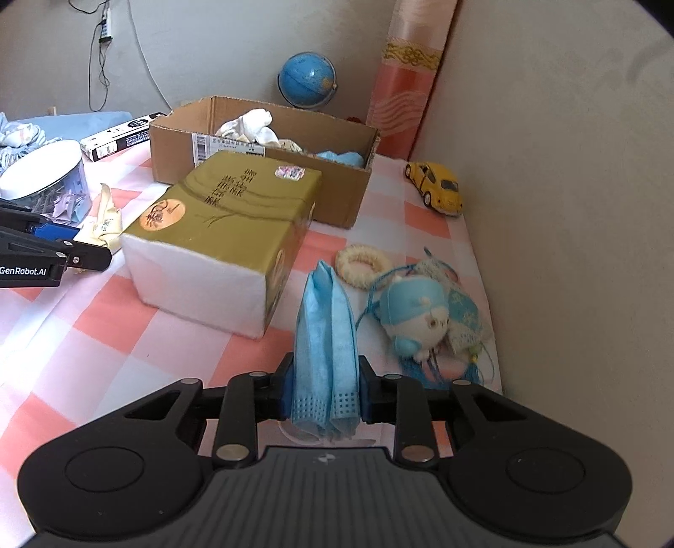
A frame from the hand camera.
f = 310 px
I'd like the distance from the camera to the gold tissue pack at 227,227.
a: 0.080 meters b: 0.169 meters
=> b
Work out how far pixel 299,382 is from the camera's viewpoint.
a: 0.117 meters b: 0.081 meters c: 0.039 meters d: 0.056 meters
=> a
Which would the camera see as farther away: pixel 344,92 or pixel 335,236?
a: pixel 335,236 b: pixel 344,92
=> b
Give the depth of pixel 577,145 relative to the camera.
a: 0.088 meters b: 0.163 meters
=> b
